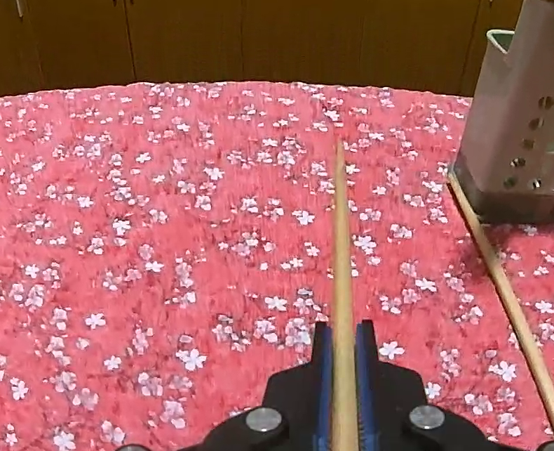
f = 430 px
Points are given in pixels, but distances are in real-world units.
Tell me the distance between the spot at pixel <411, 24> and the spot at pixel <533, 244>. 1217 mm
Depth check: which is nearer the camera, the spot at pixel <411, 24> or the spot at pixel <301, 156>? the spot at pixel <301, 156>
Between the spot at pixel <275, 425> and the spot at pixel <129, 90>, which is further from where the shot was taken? the spot at pixel <129, 90>
